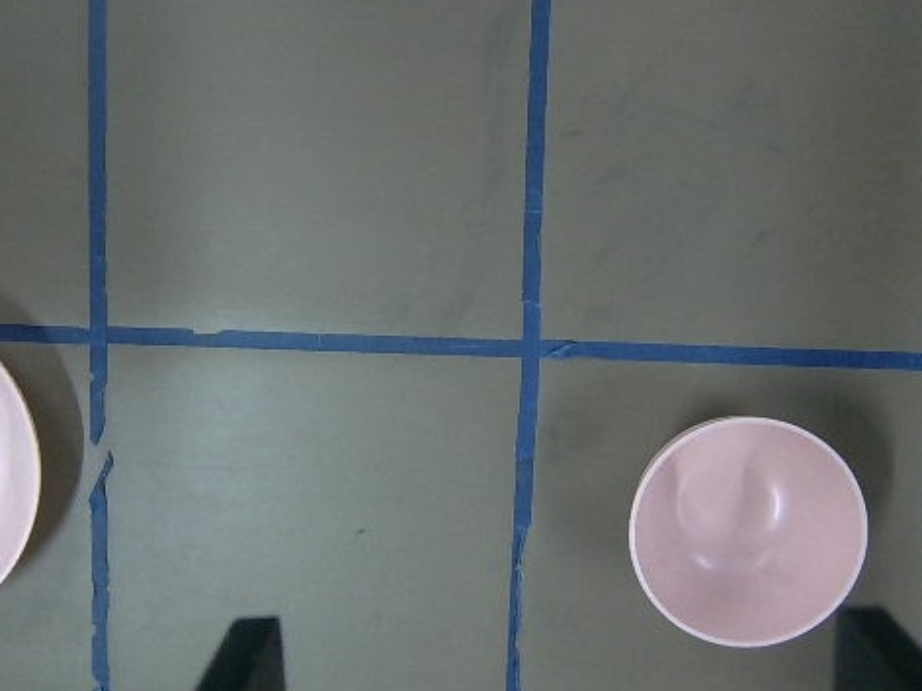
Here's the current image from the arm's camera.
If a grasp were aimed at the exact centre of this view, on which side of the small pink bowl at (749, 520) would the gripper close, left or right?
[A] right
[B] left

[B] left

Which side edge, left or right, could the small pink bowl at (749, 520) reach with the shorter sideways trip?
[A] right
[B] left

[A] right

